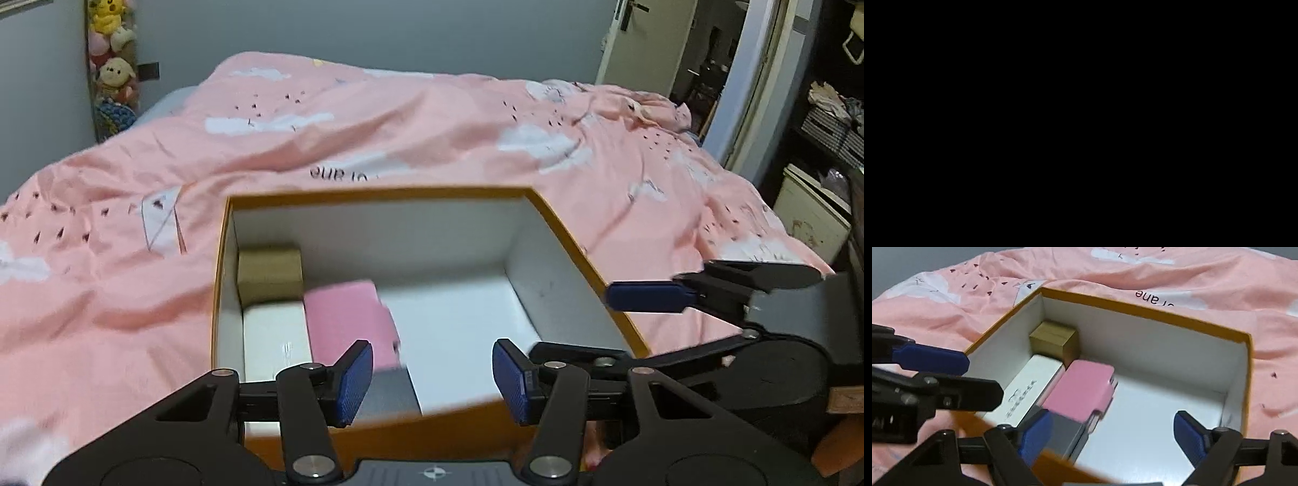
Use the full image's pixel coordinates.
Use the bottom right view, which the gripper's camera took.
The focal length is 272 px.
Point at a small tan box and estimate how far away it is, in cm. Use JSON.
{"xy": [1054, 341], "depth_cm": 37.2}
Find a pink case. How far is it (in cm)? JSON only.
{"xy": [1082, 393], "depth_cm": 34.9}
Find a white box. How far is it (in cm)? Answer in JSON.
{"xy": [1031, 387], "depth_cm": 34.4}
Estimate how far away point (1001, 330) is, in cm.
32.0
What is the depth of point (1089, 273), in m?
0.561
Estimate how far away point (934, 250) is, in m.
1.129
